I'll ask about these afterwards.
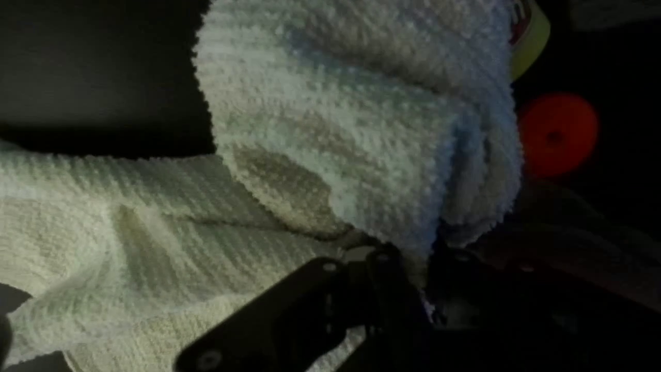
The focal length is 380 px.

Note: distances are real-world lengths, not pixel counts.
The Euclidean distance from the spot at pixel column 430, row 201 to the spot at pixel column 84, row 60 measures 17 cm.
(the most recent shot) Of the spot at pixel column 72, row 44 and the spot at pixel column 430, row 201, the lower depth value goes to the spot at pixel column 430, row 201.
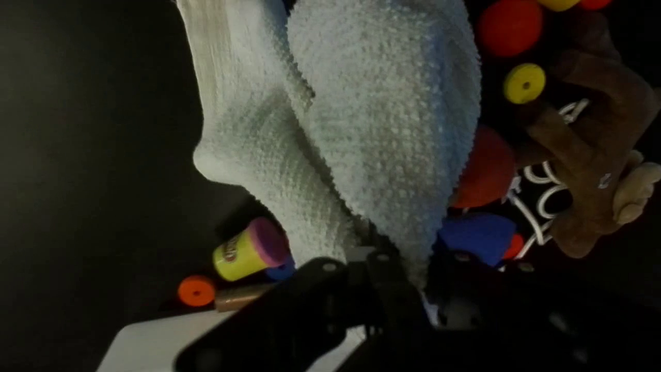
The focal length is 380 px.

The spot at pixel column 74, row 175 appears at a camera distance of 33 cm.
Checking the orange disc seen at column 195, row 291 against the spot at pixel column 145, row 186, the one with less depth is the spot at pixel column 145, row 186.
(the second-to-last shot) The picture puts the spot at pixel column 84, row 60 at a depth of 17 cm.
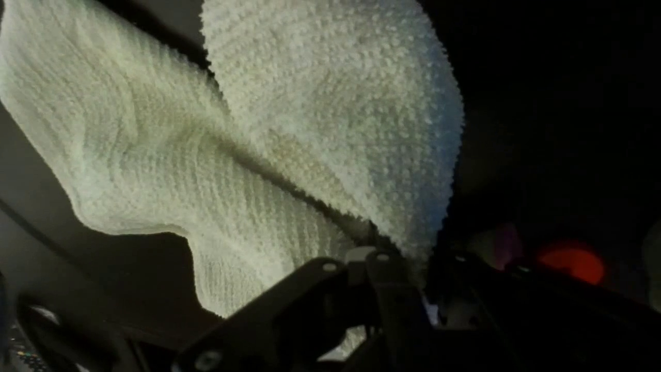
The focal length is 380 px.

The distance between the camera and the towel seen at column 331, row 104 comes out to 14 cm.
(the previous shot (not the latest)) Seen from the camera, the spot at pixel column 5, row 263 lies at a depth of 36 cm.
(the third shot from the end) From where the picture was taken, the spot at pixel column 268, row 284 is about 16 cm away.
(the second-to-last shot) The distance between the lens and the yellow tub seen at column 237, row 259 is 35 cm.
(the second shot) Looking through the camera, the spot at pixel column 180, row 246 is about 38 cm away.
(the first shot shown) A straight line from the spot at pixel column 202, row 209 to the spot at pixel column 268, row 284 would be 4 cm long.
